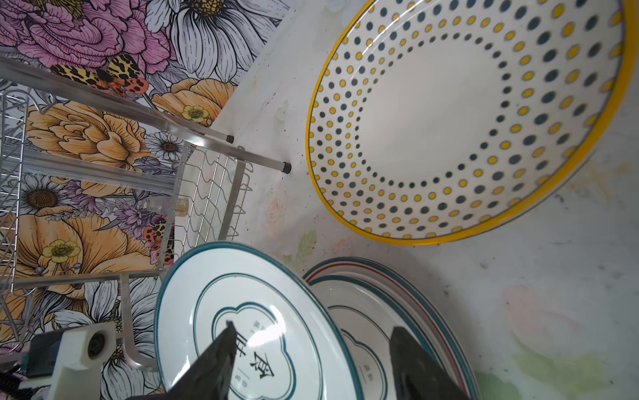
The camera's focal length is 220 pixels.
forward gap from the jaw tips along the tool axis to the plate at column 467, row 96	13.3 centimeters
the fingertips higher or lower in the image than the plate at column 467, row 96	Lower
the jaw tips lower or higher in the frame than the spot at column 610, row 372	Higher
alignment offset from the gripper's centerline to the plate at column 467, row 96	Right: 11.9 centimeters and up: 8.3 centimeters
